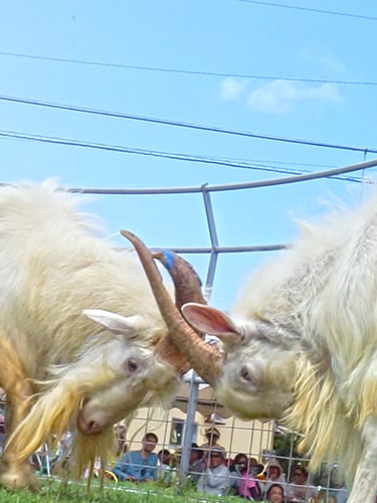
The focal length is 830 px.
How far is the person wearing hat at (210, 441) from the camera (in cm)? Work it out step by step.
Edges: (209, 427), (209, 452)
True span ≈ 24.5 cm
Span in the image = 452 - 427 = 25 px
Distance = focal length · true span / span in the image = 830 · 24.5 / 25 = 813.4 cm
